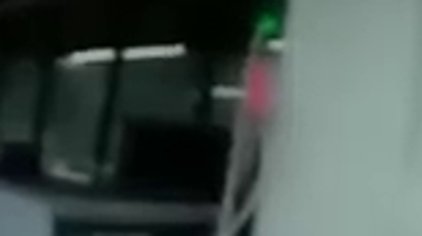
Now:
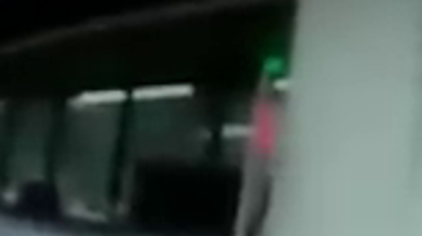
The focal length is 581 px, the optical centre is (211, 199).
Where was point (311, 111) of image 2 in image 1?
[305, 73]
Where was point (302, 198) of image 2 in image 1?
[296, 164]
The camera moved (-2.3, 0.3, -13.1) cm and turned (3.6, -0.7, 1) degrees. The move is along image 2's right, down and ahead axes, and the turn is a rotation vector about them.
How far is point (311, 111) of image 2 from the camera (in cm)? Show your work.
Match in image 1: (305, 73)
Lens distortion: small
Corrected for the turn = (305, 73) rotated by (-3.6, 0.7, -1) degrees = (309, 109)
Shift in x = 309 - 311 = -2 px, too small to triangulate
Estimated depth: about 291.3 cm
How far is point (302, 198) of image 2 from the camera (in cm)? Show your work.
Match in image 1: (296, 164)
Lens distortion: small
Corrected for the turn = (296, 164) rotated by (-3.6, 0.7, -1) degrees = (303, 199)
Shift in x = 303 - 302 = 1 px, too small to triangulate
Estimated depth: about 288.3 cm
